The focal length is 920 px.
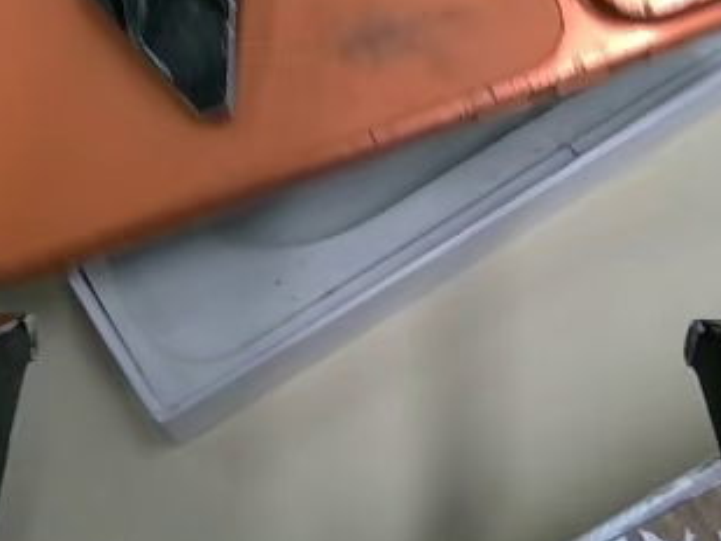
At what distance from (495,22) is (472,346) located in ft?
0.21

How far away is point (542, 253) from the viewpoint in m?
0.18

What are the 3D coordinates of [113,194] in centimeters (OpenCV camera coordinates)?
(-4.0, -1.2, 14.5)

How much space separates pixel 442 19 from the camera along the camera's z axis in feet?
0.48

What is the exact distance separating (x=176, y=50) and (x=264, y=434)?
75mm

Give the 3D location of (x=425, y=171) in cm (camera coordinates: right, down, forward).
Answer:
(1.3, -2.0, 18.5)

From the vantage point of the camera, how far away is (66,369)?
18.1cm

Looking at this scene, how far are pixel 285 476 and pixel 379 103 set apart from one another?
0.07 meters

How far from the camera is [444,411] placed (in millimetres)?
176

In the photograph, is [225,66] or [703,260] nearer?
[225,66]

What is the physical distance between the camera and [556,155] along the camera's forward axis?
0.19 meters

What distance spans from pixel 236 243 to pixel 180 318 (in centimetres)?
1.8

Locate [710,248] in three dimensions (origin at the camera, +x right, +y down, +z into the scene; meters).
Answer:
(0.067, -0.004, 0.183)

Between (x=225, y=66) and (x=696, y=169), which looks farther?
(x=696, y=169)

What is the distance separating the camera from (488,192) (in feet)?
0.60

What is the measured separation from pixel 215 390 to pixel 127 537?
3.4 cm

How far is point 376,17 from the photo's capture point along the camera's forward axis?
0.14 metres

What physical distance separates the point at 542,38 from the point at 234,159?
5.2cm

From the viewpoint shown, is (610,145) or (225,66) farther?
(610,145)

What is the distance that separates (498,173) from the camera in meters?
0.18

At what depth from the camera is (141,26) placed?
138mm
